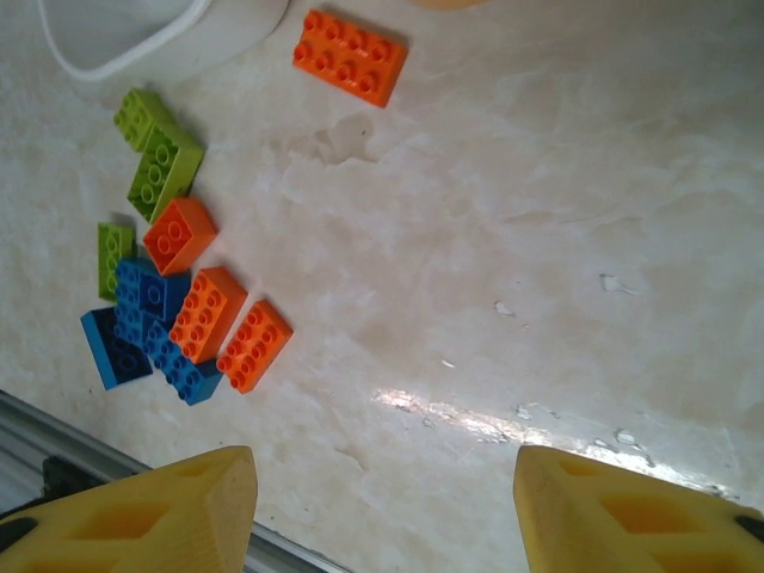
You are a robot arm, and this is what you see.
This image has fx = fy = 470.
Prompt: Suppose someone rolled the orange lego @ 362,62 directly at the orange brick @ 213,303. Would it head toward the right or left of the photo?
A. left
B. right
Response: A

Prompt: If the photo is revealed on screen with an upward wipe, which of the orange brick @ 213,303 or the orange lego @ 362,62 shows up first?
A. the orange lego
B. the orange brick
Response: B

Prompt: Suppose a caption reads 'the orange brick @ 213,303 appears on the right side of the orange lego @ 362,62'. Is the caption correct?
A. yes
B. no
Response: B

